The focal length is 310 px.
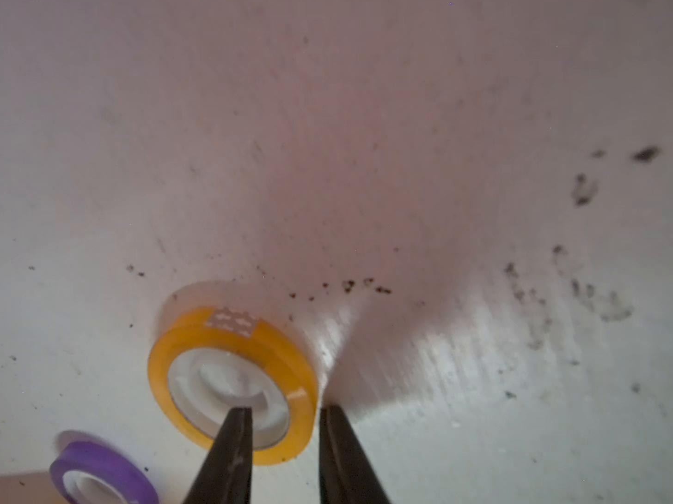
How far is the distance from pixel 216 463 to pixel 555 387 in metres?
0.08

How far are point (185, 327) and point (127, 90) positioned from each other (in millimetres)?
60

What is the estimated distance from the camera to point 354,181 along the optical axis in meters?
0.07

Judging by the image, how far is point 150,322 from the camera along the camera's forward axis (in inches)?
3.66

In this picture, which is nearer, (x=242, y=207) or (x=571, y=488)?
(x=242, y=207)

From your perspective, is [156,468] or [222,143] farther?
[156,468]

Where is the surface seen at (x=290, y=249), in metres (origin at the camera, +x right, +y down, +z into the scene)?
(-0.012, -0.001, 0.076)

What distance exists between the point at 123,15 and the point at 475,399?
0.386 ft

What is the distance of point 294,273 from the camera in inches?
3.09

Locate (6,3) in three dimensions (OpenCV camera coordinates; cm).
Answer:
(-7.5, -5.3, 6.0)

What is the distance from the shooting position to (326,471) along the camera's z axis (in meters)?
0.07

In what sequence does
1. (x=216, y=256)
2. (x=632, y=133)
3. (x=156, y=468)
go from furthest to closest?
(x=156, y=468), (x=216, y=256), (x=632, y=133)

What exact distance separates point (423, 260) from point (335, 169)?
2.7 cm

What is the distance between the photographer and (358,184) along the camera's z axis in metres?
0.07

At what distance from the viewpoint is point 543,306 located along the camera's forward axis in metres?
0.07

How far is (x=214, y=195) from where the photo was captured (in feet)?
0.24

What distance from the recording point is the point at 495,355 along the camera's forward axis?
0.263 feet

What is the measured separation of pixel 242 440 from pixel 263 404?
0.59 inches

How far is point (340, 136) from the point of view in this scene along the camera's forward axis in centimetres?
6.4

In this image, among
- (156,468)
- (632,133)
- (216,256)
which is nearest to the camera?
(632,133)

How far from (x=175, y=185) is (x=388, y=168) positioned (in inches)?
2.01

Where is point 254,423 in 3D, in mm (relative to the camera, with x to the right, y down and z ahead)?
(-27, 51, 98)
